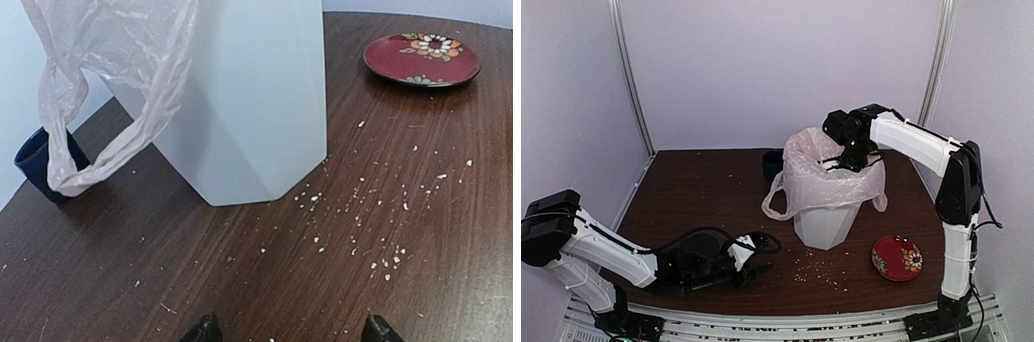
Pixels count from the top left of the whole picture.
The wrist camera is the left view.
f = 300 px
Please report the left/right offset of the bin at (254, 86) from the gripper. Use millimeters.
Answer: left by 24 mm
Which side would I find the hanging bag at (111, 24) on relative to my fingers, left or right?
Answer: left
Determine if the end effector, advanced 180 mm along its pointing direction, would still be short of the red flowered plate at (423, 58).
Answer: yes
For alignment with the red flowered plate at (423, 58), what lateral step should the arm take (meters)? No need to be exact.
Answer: right by 0.18 m
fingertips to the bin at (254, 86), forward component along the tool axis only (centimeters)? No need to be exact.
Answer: 13 cm
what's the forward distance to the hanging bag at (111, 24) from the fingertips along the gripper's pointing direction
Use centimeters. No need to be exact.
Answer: 8 cm
